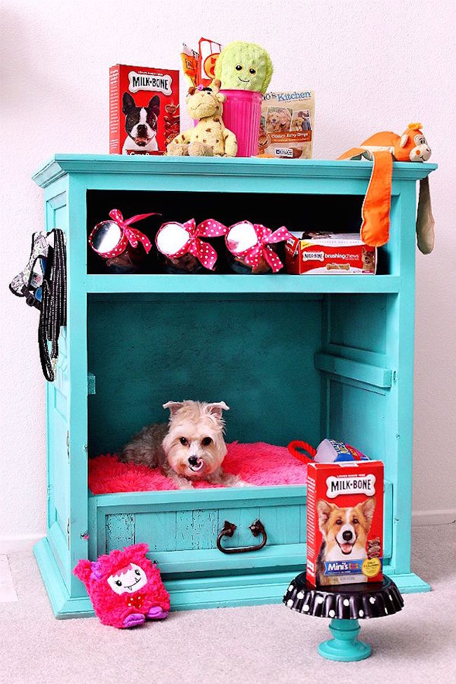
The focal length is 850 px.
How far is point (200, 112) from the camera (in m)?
1.969
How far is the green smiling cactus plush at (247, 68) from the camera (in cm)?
201.0
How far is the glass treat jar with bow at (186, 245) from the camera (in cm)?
187.5
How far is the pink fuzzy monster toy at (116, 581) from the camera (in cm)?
178.8
